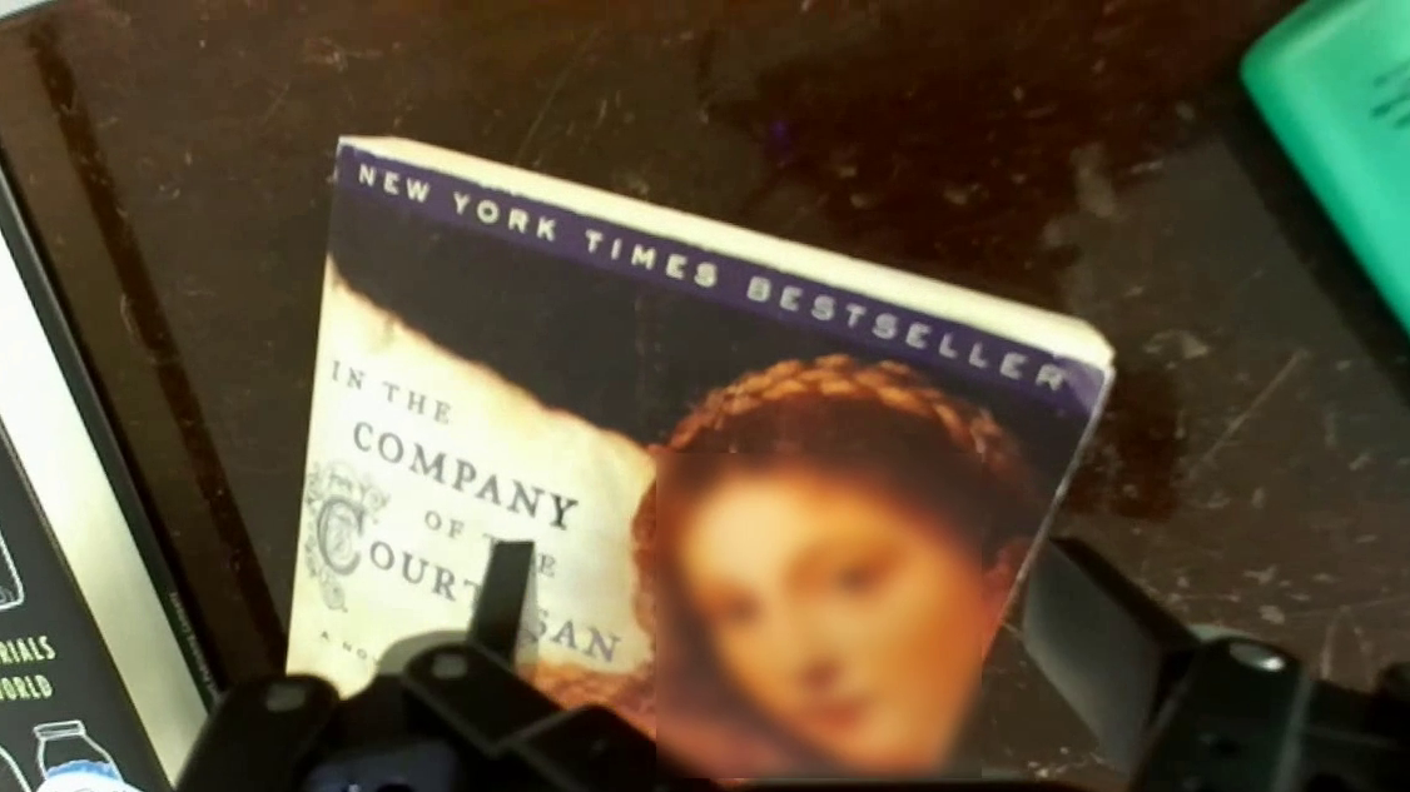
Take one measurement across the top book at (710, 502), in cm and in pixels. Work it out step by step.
True size ≈ 13.7 cm
Endpoints: (313, 399), (1017, 583)
Size in the image = √((1017 - 313)² + (583 - 399)²) = 728 px
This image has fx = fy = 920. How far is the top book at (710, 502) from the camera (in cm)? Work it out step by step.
Depth = focal length · true size / size in the image = 920 · 13.7 / 728 = 17.3 cm
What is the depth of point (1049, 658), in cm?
15.3
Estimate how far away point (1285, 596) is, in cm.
18.0
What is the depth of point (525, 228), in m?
0.160
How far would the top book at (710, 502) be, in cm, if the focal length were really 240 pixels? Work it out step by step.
Depth = focal length · true size / size in the image = 240 · 13.7 / 728 = 4.5 cm
